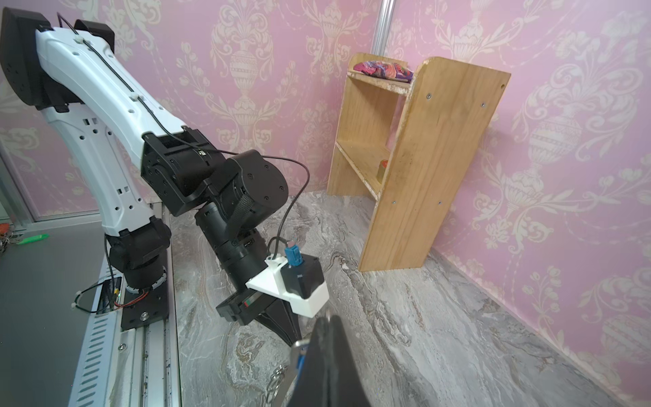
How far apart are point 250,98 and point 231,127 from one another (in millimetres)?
105

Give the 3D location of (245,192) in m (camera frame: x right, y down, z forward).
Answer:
(-0.083, -0.005, 0.232)

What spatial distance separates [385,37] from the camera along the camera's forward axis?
0.84m

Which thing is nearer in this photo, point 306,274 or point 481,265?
point 306,274

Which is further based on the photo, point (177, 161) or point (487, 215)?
point (487, 215)

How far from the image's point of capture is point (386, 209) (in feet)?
1.74

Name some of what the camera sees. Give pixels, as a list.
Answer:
- keys [298,352]

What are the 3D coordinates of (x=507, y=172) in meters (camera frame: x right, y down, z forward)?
(0.456, -0.060, 0.577)

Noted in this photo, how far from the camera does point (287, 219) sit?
29.75 inches

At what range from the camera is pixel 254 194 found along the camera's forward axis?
0.770ft

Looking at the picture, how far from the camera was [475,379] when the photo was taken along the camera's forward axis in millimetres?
436

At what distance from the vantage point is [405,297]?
570 mm

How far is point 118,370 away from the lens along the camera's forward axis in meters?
0.36

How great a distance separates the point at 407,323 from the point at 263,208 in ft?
1.46

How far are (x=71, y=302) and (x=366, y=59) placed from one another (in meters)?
0.90

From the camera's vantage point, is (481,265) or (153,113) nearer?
(153,113)

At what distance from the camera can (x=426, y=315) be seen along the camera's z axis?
1.762ft

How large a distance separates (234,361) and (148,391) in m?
0.12
